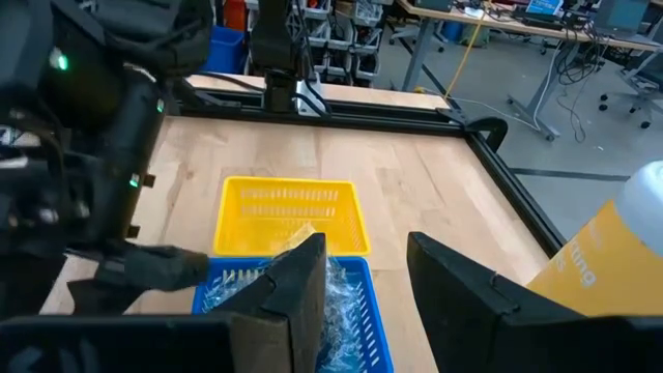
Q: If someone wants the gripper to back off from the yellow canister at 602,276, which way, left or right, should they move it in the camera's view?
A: left
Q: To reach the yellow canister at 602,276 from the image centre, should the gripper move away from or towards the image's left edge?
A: away from
